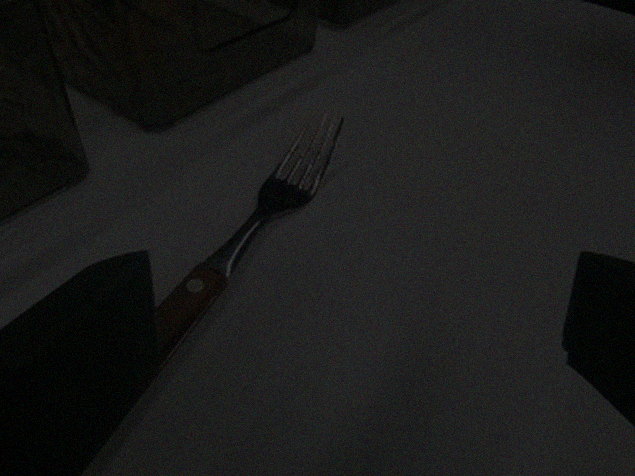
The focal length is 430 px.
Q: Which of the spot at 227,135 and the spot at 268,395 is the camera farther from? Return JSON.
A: {"answer": "spot at 227,135"}
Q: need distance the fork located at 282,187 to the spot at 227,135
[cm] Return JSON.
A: {"answer_cm": 5.0}
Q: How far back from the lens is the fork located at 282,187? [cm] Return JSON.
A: {"answer_cm": 20.3}
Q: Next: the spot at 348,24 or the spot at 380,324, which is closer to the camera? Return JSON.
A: {"answer": "spot at 380,324"}
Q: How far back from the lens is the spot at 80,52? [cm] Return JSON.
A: {"answer_cm": 21.3}
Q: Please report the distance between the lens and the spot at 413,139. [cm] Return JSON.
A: {"answer_cm": 25.0}
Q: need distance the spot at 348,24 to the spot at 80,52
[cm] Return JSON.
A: {"answer_cm": 21.0}
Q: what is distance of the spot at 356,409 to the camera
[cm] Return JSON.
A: {"answer_cm": 13.9}
